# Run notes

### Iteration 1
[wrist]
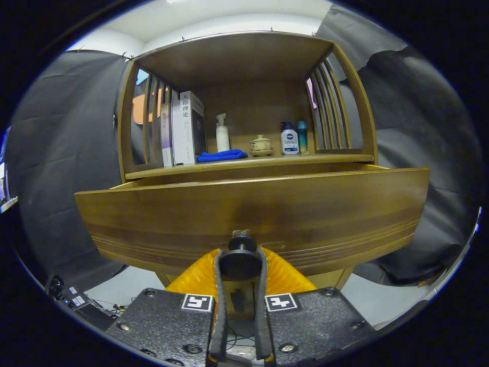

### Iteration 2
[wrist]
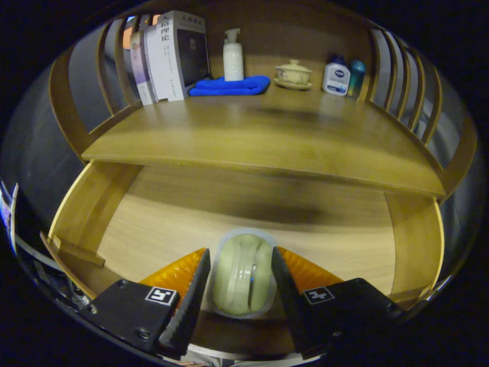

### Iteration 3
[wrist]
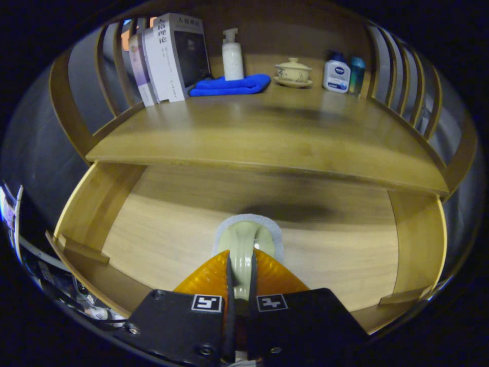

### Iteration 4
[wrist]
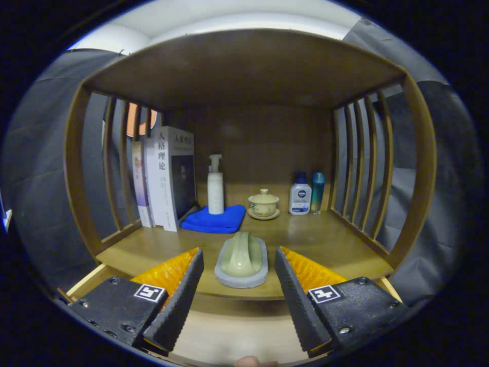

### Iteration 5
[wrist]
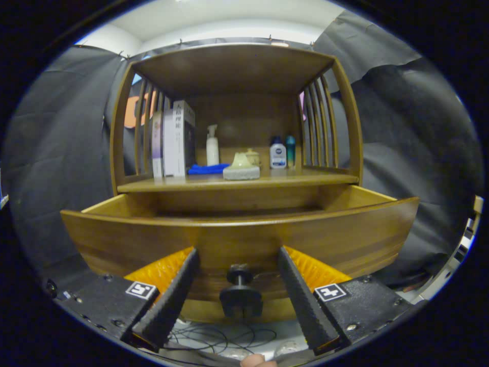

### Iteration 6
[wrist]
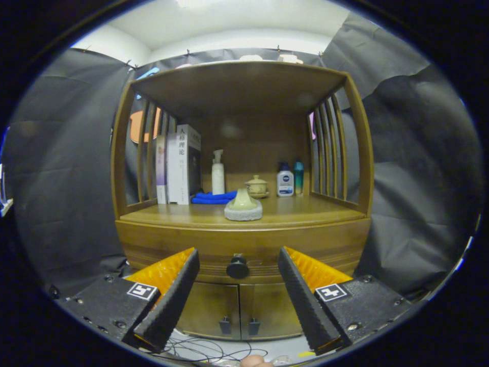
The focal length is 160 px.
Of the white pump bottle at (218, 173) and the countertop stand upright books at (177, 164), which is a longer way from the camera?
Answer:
Farther: the white pump bottle
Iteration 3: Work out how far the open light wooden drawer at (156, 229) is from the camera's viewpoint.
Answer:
About 22.2 cm.
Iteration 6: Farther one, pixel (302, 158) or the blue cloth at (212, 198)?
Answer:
Pixel (302, 158) is further away.
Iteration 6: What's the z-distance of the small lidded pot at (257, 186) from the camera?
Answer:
53.2 cm.
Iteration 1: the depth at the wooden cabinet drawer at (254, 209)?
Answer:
14.1 cm or so.
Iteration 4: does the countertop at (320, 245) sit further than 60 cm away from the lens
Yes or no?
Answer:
No.
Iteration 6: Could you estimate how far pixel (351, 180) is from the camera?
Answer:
Somewhere near 78.0 cm.
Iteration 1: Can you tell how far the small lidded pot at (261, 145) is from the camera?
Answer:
It's 51.1 cm away.
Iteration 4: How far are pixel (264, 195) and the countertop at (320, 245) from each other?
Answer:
Straight line: 20.5 cm.
